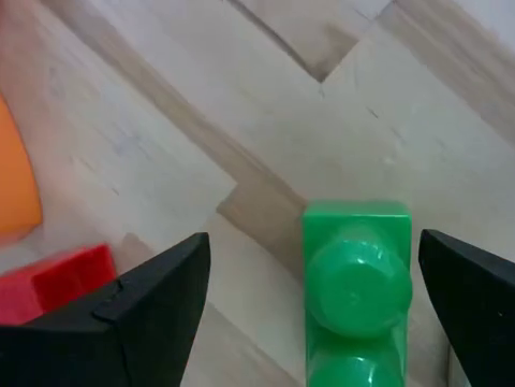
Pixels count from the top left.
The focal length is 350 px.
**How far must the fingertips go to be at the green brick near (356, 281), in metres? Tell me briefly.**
From the end effector fingertips to the green brick near (356, 281) it is 0.024 metres.

